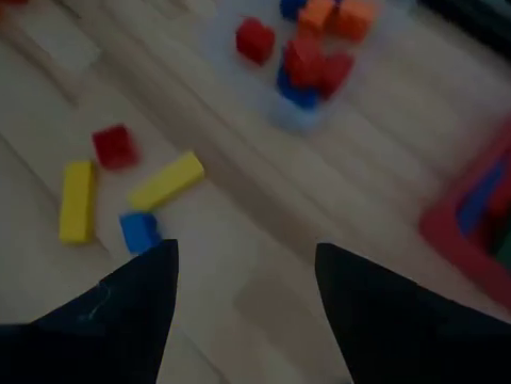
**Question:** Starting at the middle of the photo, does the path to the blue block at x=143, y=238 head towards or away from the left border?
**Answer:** towards

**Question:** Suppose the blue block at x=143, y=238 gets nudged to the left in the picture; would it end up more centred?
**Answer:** no

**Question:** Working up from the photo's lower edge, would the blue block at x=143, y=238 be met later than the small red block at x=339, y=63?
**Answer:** no

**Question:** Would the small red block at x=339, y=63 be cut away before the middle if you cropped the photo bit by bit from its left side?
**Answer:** no

